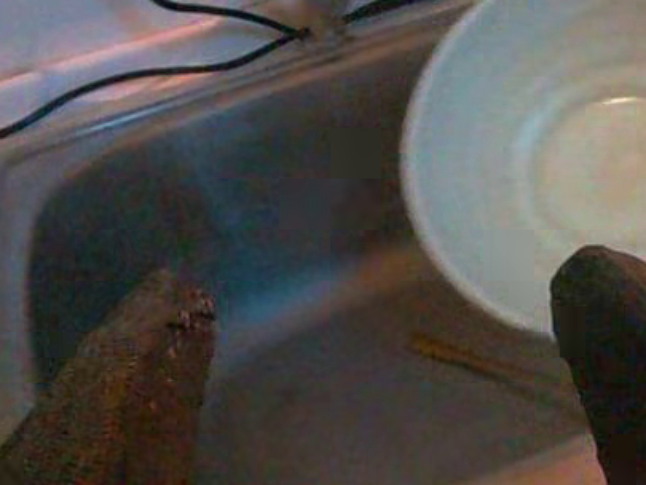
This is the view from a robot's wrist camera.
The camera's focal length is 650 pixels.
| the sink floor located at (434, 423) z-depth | 38.8 cm |
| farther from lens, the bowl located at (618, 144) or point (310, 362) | Point (310, 362) |
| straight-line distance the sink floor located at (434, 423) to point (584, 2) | 24.7 cm |
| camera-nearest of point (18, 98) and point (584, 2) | Point (584, 2) |
